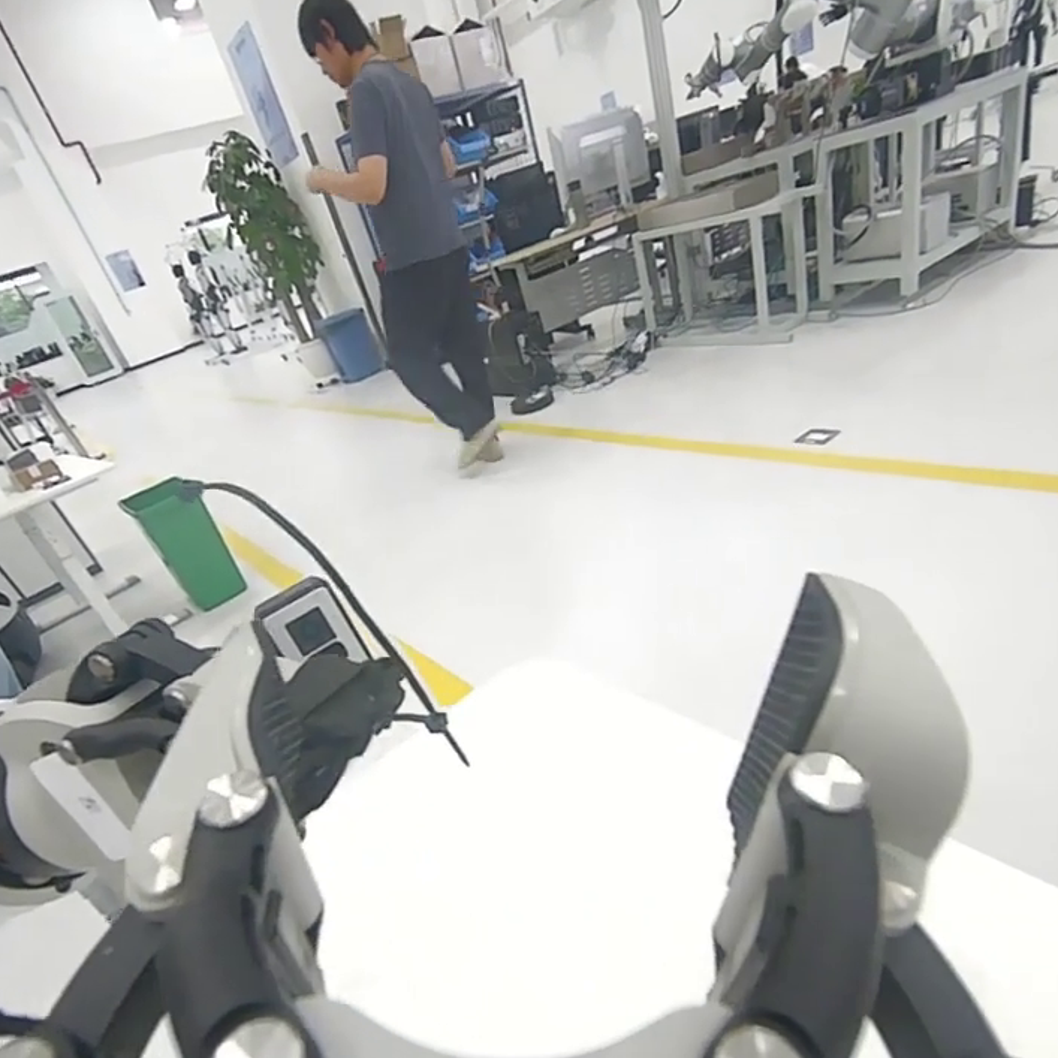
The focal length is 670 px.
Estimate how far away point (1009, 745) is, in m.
1.18
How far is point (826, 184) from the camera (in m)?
3.28
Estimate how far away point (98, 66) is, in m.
5.50
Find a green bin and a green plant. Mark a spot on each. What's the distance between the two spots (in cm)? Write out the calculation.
Green bin: pixel (195, 555), depth ~ 250.4 cm
Green plant: pixel (249, 187), depth ~ 472.2 cm
Gap in the image plane ~ 286.1 cm
Depth gap = 472.2 - 250.4 = 221.8 cm
Total distance = sqrt(gap in the image plane**2 + depth gap**2) = sqrt(286.1**2 + 221.8**2) = 362.0 cm
